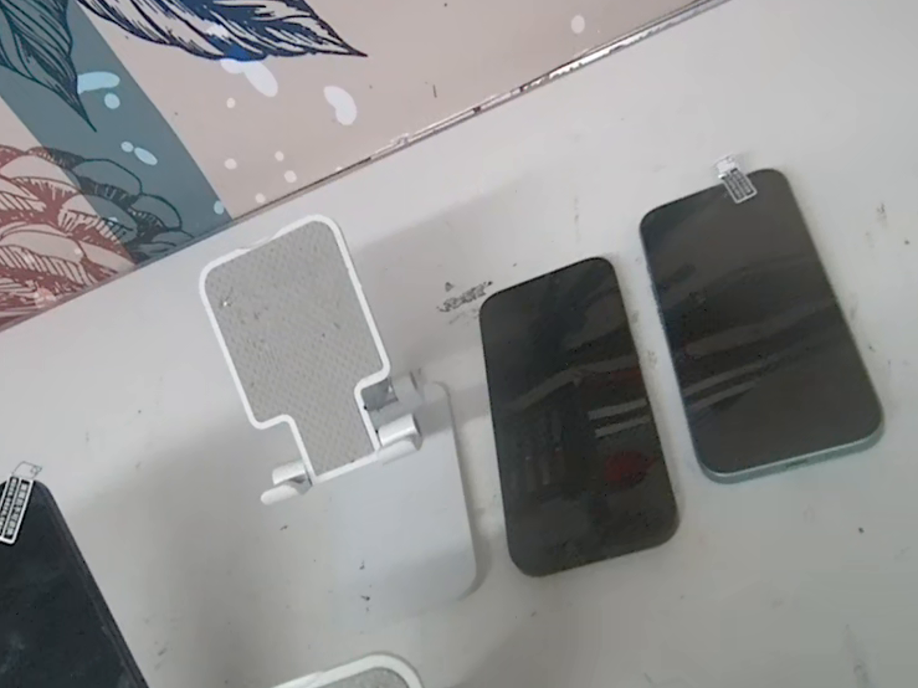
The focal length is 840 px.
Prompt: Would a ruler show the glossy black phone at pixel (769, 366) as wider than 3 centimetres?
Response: yep

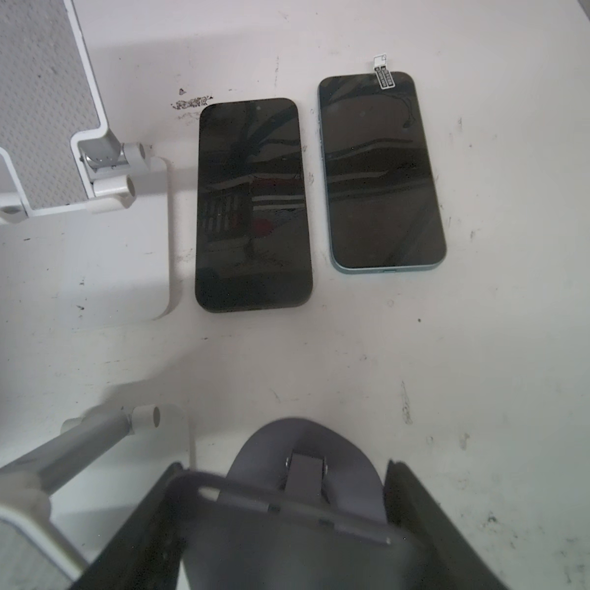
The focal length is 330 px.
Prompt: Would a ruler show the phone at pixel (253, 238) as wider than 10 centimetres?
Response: nope

